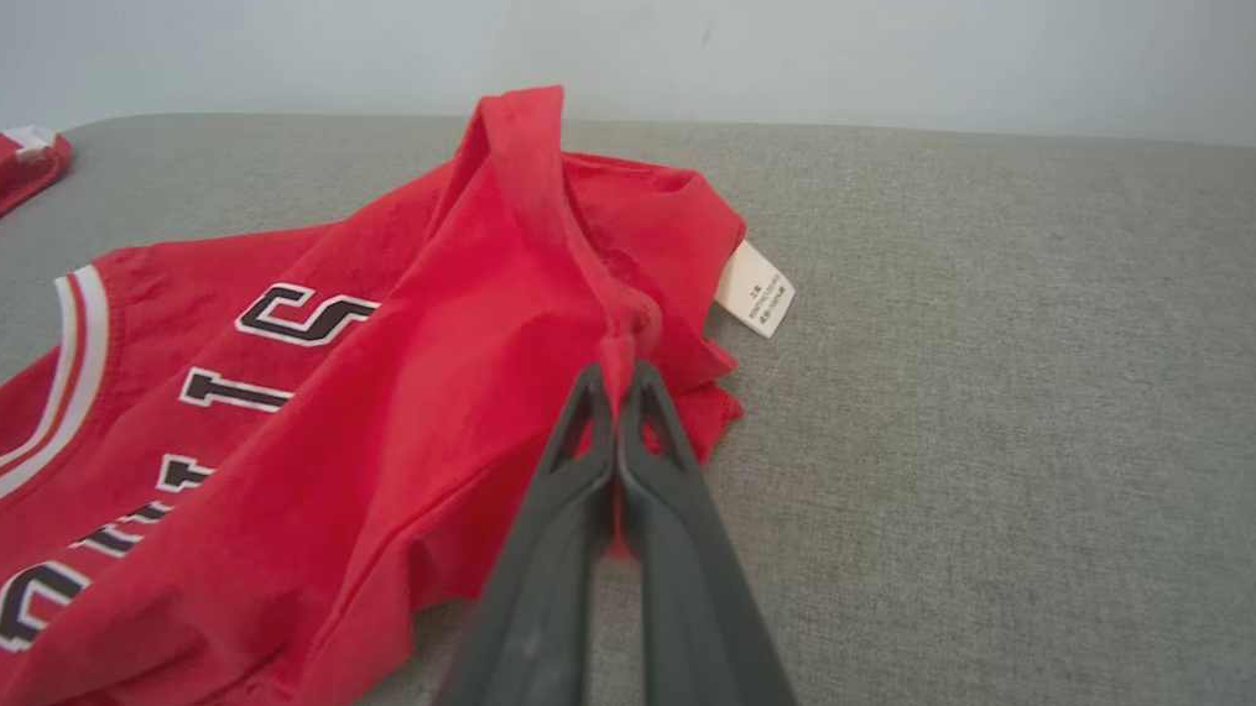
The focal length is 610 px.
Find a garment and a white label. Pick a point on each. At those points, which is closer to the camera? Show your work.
Garment: pixel (368, 428), depth ≈ 17.1 cm
White label: pixel (755, 291), depth ≈ 22.6 cm
Compare the depths: 17.1 < 22.6
Closer to the camera: garment
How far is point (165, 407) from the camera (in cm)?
21.2
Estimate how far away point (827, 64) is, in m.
0.447
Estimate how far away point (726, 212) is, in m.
0.229
